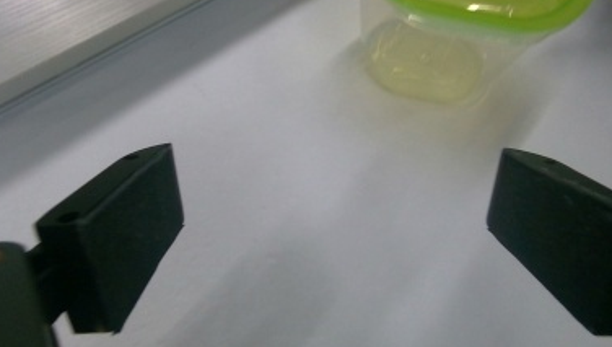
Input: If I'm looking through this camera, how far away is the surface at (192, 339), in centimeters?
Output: 12.5
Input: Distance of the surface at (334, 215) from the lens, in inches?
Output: 6.0
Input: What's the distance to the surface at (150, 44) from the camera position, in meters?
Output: 0.200
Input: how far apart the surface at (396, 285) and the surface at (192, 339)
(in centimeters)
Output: 7.8
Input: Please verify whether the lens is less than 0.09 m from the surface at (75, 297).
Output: yes
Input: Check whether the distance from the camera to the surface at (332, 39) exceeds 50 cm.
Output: no
